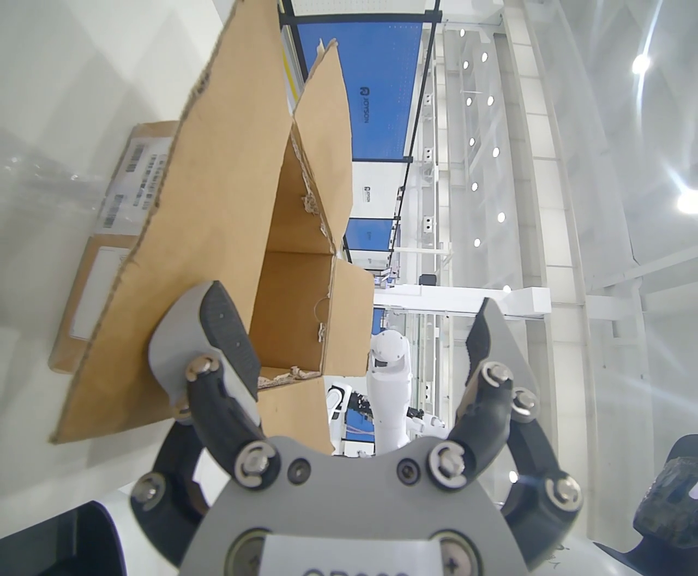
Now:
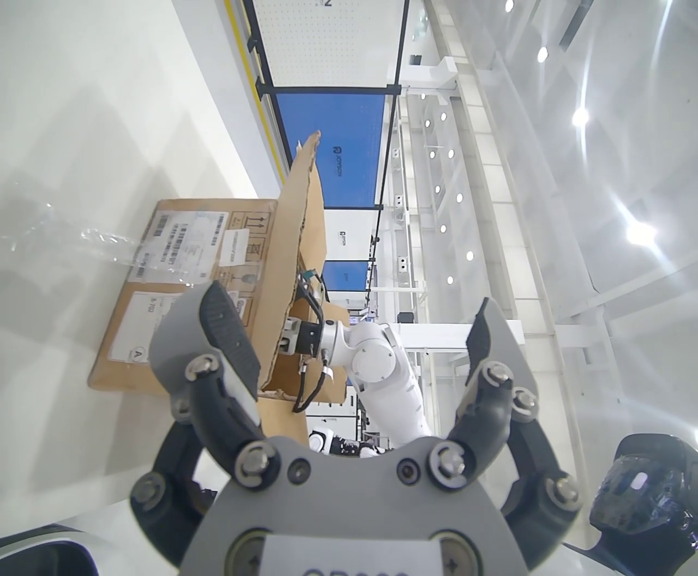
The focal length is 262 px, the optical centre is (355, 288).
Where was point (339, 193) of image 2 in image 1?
[366, 143]
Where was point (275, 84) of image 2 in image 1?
[296, 13]
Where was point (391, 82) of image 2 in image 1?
[431, 7]
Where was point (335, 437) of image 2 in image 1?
[353, 393]
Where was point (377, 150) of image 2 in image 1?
[409, 94]
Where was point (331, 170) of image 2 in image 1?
[356, 115]
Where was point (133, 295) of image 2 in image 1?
[99, 251]
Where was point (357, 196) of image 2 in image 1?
[385, 147]
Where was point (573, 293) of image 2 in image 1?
[611, 263]
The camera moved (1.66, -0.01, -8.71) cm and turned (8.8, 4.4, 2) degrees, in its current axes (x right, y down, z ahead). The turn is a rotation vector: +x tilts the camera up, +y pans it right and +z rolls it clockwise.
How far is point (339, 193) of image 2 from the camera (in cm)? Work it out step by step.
Same point in image 1: (366, 143)
Lens distortion: small
With the camera's turn undone = (366, 143) rotated by (-8.8, -4.4, -2) degrees = (342, 192)
Disparity in x = 342 − 339 = 3 px, too small to triangulate
Estimated depth ≈ 313.4 cm
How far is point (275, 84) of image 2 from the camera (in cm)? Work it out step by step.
Same point in image 1: (296, 13)
Lens distortion: too large to triangulate
Estimated depth ≈ 204.2 cm
